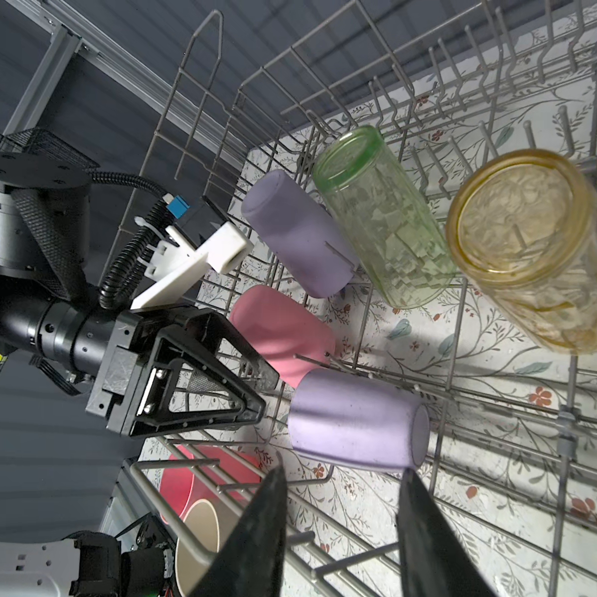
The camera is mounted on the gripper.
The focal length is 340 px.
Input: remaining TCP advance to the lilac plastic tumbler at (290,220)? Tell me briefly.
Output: 26.7 cm along the approach axis.
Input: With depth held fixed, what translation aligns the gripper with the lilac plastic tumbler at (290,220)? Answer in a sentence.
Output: Shift it 5.6 cm left and 0.1 cm up.
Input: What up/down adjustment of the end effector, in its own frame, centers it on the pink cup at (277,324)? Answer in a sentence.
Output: It's 8.0 cm down in the gripper's frame.
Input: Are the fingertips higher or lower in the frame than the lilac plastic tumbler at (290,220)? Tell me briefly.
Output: In the frame, the fingertips appear lower than the lilac plastic tumbler at (290,220).
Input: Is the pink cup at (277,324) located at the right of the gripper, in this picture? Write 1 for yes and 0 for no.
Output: 0
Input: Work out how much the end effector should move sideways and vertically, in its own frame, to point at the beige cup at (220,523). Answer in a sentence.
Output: You'd move 12.0 cm left and 23.7 cm down.
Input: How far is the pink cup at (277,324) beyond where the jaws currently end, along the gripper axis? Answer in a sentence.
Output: The pink cup at (277,324) is 21.5 cm ahead.
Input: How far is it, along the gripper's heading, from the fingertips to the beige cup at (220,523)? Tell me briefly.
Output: About 13.4 cm.
